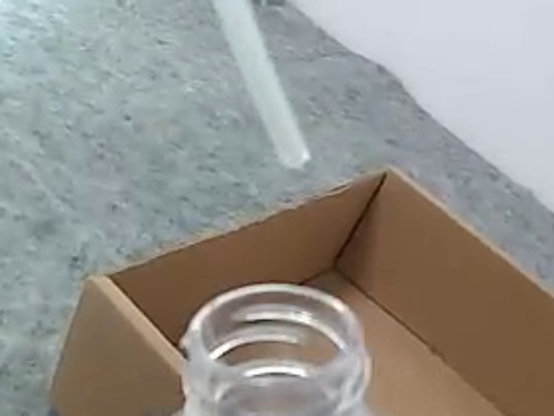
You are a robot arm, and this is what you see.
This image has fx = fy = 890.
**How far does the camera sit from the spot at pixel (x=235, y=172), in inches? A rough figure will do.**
14 inches

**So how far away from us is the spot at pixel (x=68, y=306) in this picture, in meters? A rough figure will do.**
0.27 meters

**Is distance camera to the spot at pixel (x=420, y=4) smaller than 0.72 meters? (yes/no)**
yes

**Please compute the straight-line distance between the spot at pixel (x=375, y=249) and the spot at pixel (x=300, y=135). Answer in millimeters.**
98 millimeters

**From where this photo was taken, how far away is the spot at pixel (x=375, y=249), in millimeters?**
319 millimeters

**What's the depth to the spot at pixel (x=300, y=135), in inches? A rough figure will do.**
16 inches

